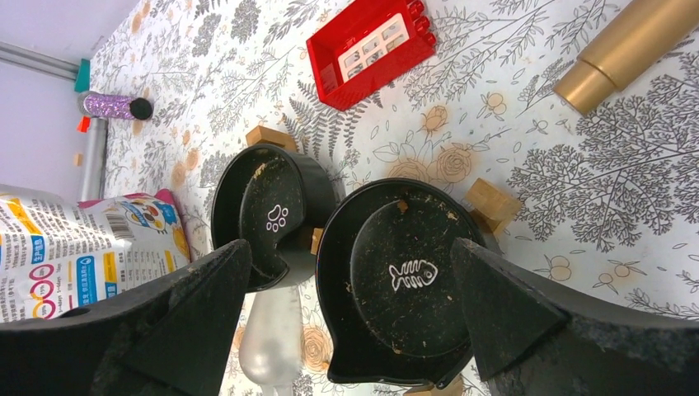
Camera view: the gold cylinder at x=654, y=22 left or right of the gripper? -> Right
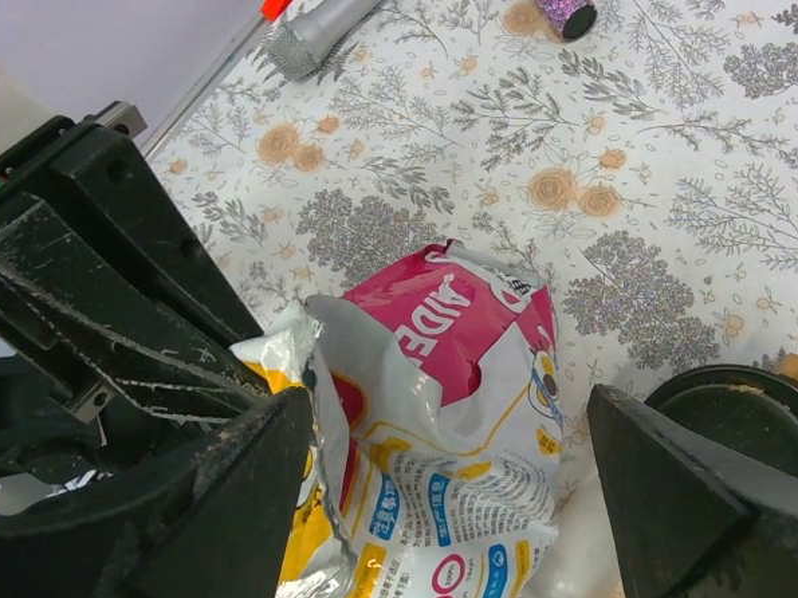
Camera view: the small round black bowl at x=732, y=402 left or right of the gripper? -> Right
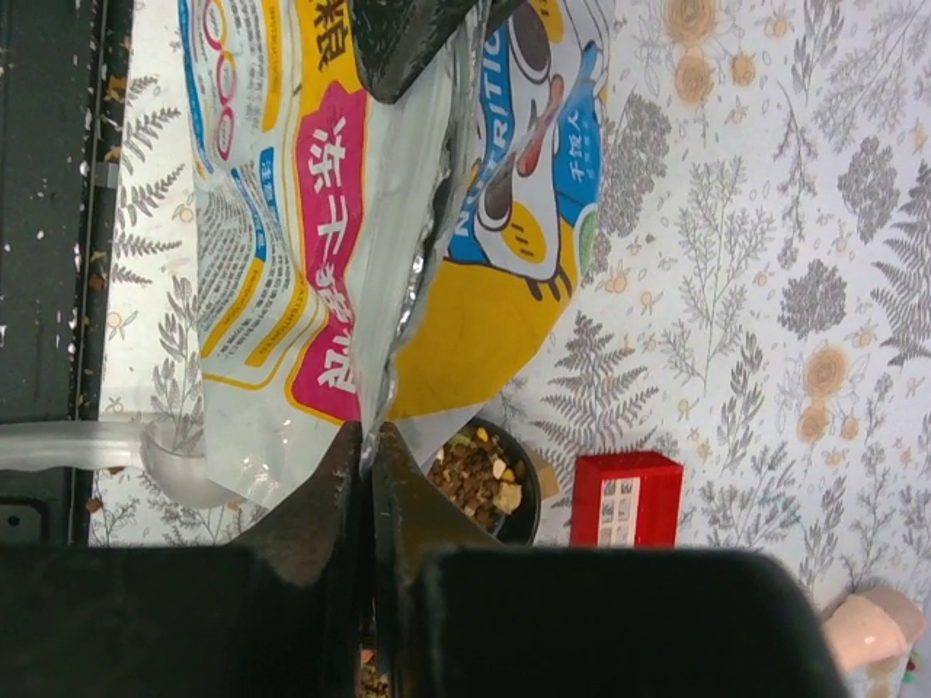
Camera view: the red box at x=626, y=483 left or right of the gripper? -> Right
